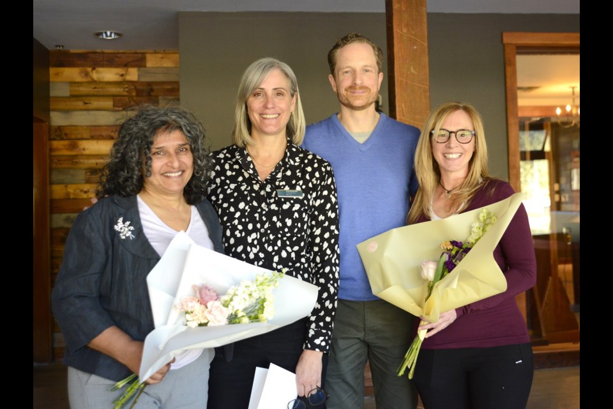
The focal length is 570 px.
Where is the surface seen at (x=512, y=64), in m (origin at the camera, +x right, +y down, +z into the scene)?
(2.01, -1.37, 5.57)

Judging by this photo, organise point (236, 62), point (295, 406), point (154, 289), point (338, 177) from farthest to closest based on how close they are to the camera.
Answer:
1. point (236, 62)
2. point (338, 177)
3. point (295, 406)
4. point (154, 289)

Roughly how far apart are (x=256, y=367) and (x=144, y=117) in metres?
1.01

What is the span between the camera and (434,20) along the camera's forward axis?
554cm

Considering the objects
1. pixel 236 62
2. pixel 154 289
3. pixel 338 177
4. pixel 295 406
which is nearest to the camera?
pixel 154 289

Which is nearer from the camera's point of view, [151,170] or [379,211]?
[151,170]

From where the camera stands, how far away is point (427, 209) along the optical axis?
2412 millimetres

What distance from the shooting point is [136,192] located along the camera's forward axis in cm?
202

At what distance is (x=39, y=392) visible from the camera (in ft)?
17.2

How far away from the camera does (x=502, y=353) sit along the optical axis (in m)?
2.11

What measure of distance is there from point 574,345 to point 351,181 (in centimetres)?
436

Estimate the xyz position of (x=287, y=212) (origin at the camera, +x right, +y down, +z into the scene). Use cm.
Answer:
(-8, 3, 228)

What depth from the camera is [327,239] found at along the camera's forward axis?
2.33 m

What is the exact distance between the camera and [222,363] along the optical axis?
7.16 ft

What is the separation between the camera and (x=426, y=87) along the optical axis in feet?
12.0

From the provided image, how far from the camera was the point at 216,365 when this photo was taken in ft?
7.18

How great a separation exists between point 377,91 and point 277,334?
1215 millimetres

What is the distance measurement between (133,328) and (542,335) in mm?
4998

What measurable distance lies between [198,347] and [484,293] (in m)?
1.01

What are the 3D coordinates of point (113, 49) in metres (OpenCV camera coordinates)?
(-2.16, -1.74, 6.41)

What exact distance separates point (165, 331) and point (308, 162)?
0.98 meters

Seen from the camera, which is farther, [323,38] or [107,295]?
[323,38]

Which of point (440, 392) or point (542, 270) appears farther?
point (542, 270)
